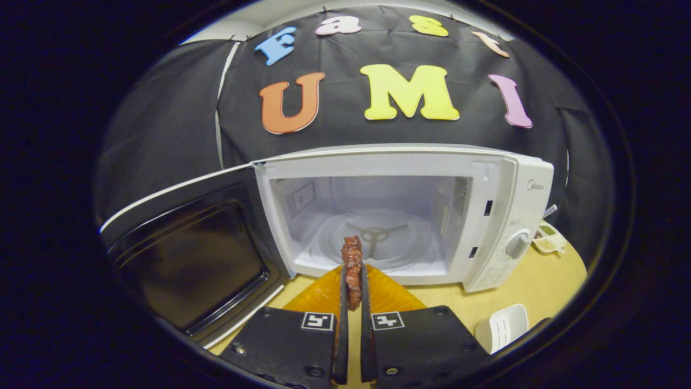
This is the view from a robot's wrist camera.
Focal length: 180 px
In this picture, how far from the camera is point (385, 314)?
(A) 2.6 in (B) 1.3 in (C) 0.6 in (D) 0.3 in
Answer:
A
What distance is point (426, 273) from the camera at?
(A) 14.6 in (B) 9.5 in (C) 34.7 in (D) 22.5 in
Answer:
B
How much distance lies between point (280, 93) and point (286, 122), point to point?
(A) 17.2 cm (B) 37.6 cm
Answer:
A
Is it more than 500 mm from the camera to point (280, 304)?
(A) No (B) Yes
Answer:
A
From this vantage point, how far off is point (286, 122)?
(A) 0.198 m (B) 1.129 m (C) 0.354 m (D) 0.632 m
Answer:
D
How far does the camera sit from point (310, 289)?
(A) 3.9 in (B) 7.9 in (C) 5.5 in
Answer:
A
